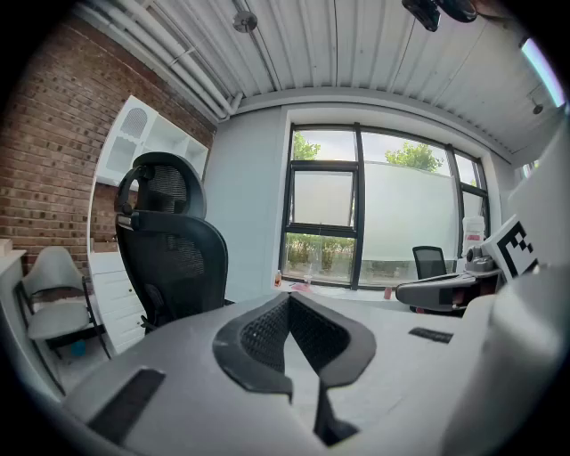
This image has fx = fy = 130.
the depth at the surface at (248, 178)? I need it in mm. It's about 1560 millimetres away.
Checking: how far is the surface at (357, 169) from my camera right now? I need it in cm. Roughly 150.9 centimetres from the viewpoint.
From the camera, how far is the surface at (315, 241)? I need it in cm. Around 167.8 centimetres.
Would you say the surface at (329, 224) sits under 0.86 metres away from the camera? no
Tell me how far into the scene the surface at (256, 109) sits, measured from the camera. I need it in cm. Approximately 156.5 centimetres.
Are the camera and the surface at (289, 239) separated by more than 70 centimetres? yes
